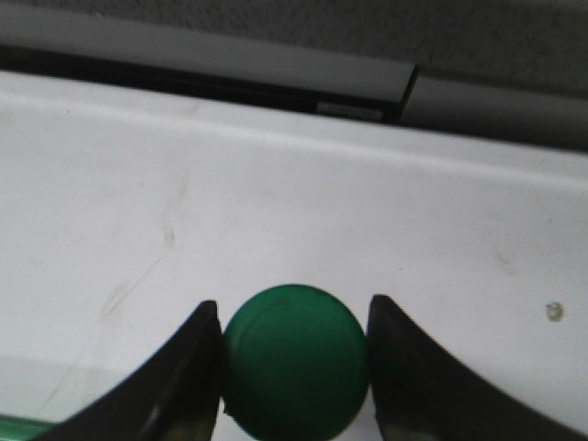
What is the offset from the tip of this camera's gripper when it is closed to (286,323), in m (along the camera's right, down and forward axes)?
(-0.003, -0.007, -0.017)

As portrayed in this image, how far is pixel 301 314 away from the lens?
0.332 feet

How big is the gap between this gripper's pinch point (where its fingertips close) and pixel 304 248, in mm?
110

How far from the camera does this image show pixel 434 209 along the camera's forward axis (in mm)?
236

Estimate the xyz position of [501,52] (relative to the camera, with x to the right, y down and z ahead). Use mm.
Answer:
(88, -68, 196)

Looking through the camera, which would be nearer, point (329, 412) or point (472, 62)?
point (329, 412)

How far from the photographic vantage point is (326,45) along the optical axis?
208mm

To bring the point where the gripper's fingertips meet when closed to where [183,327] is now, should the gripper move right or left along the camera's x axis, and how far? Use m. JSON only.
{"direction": "left", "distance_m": 0.026}

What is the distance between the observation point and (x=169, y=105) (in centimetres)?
25.7

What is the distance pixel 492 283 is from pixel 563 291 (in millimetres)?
34

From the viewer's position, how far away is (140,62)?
0.824 feet

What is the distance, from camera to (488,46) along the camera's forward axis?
19.2 cm

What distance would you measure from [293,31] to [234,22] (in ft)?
0.087

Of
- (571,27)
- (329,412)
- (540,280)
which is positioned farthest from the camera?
(540,280)

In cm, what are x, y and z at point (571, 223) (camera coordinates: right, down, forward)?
(14.2, 0.7, 23.5)

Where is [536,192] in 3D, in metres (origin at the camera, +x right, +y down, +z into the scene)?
(0.127, -0.010, 0.242)

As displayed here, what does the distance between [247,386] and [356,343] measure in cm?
2.5

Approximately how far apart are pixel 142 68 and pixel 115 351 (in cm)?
15.3

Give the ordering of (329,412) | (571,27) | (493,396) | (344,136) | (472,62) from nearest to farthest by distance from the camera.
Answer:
(493,396) → (329,412) → (571,27) → (472,62) → (344,136)

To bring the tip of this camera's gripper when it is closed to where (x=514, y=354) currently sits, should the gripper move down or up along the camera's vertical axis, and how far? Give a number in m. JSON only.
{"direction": "down", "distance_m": 0.034}

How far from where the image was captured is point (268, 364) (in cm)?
9.7

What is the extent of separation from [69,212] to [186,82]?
9.6 centimetres

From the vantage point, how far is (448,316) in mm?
215

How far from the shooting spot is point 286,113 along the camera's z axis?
257mm

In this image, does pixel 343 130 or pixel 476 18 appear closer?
pixel 476 18

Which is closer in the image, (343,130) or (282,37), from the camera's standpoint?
(282,37)

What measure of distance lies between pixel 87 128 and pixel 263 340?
200 mm
